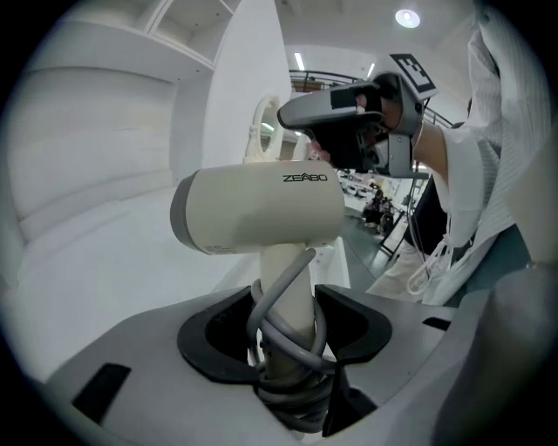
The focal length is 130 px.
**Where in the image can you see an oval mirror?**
I can't answer that: there isn't an oval mirror in the photo.

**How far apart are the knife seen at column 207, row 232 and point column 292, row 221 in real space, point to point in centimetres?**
I can't tell, because I don't see any knife.

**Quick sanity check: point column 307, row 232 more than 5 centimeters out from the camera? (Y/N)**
Y.

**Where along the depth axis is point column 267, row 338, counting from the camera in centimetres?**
Depth: 7.4 centimeters.

